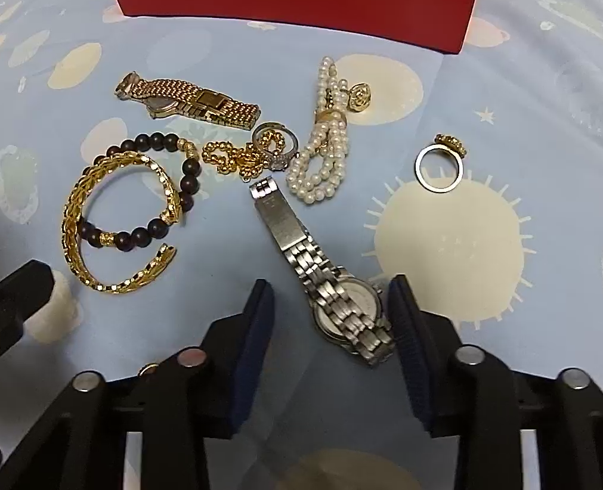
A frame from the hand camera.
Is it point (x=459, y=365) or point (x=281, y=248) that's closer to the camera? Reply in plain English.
In this photo, of point (x=459, y=365) and point (x=281, y=248), the one closer to the camera is point (x=459, y=365).
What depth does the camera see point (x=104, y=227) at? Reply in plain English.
The picture puts point (x=104, y=227) at a depth of 14.7 cm.
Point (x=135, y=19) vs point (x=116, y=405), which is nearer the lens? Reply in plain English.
In the comparison between point (x=135, y=19) and point (x=116, y=405), the closer to the camera is point (x=116, y=405).
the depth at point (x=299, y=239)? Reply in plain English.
The picture puts point (x=299, y=239) at a depth of 13.2 cm.
